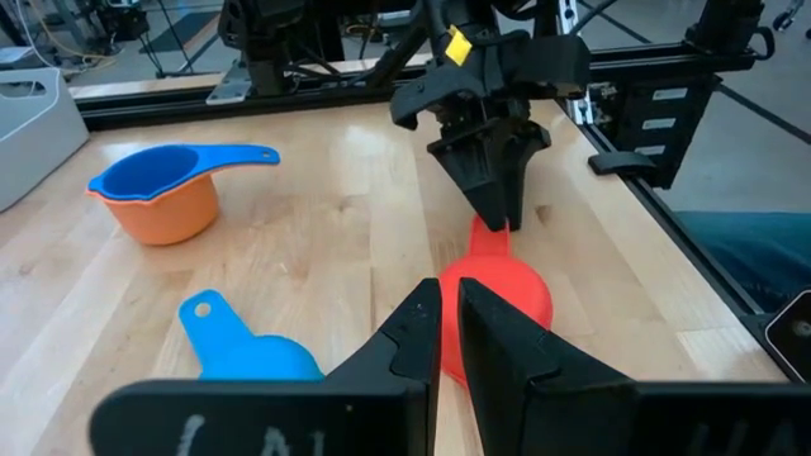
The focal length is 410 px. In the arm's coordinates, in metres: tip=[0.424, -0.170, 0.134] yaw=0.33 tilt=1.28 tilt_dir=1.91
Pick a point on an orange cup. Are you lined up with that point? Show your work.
Orange cup: at (159, 195)
Where the gripper would land if it went straight down: below the image
Offset right in the image ≈ -0.202 m
Offset up in the image ≈ 0.185 m
Image right, in the arm's axes = (cos(yaw), sin(yaw)) = (cos(0.33), sin(0.33)) = (0.946, 0.324)
Image up, in the arm's axes = (-sin(yaw), cos(yaw)) = (-0.324, 0.946)
Move = offset right × image right + offset up × image up = -0.202 × (0.946, 0.324) + 0.185 × (-0.324, 0.946) = (-0.251, 0.110) m
Goal = tip + move = (0.424, -0.170) + (-0.251, 0.110) = (0.173, -0.060) m
Length of the move = √((-0.251)² + 0.110²) = 0.274 m
Lined up (within 0.02 m)? 0.274 ≥ 0.02, so no
